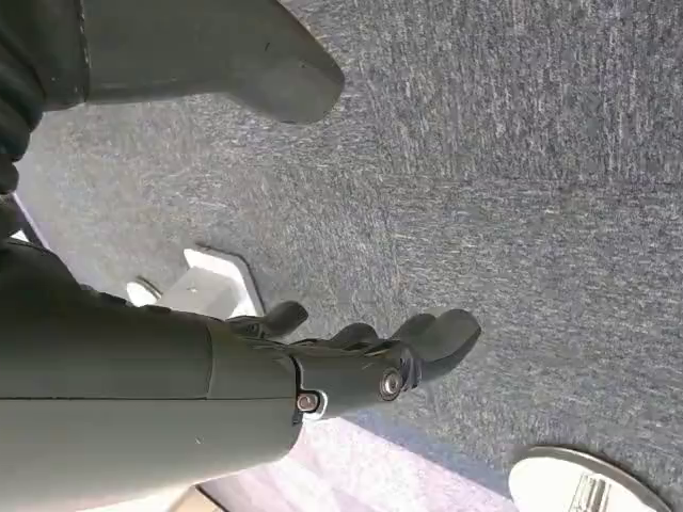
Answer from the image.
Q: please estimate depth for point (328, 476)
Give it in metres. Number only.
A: 1.88
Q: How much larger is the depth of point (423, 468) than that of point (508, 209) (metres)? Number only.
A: 0.61
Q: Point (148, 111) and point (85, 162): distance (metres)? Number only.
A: 0.62
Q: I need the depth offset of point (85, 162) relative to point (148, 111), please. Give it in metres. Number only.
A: 0.45
